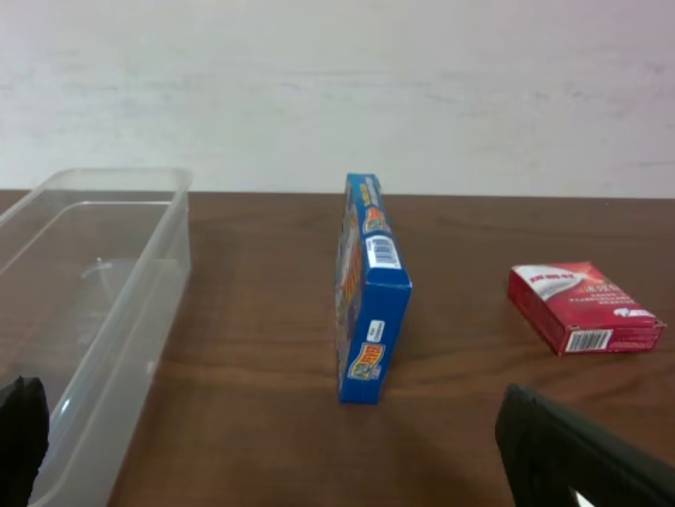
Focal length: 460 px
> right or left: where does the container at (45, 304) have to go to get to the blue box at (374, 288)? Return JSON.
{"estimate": "right"}
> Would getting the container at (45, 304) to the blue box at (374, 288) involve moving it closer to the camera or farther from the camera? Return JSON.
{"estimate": "closer"}
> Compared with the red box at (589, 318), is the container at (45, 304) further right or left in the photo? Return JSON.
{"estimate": "left"}
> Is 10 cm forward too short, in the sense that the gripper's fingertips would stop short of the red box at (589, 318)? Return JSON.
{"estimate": true}
